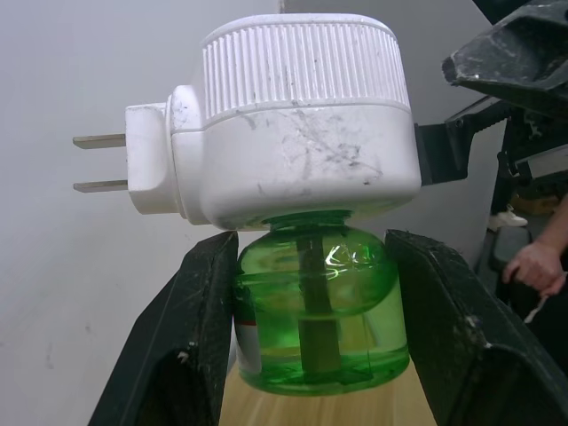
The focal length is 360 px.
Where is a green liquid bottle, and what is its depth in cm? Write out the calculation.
Pixel: (320, 321)
Endpoints: (234, 314), (400, 293)
Apparent span = sqrt((400 - 234)^2 + (314 - 293)^2) = 167 px
Physical span ≈ 3.8 cm
Distance = focal length * physical span / apparent span = 360 * 3.8 / 167 = 8.2 cm
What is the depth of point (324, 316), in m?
0.075
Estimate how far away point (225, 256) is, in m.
0.076
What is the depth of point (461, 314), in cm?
6.1
